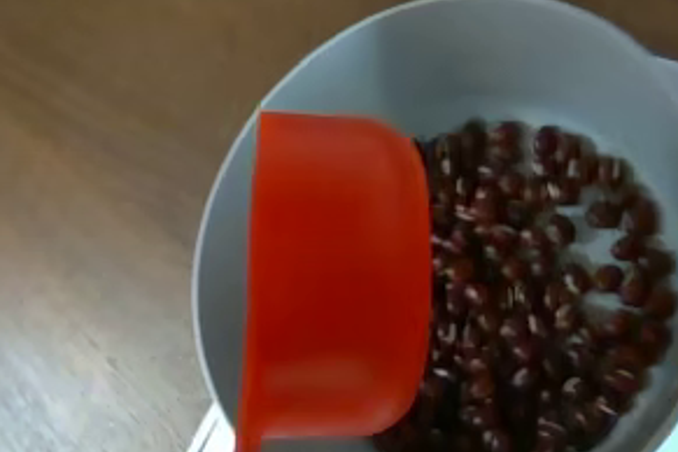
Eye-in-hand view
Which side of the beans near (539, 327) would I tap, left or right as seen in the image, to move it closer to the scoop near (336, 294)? right
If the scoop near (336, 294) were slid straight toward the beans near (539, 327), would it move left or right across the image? right
